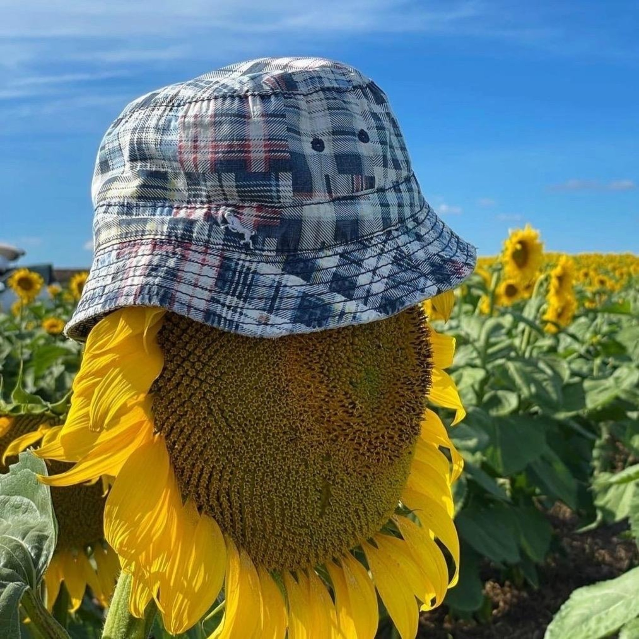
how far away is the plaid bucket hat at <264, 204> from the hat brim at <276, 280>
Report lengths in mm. 51 mm
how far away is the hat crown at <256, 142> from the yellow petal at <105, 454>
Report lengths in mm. 237 mm
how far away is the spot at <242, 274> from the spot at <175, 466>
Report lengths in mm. 139 mm
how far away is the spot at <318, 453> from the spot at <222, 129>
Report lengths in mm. 227 mm
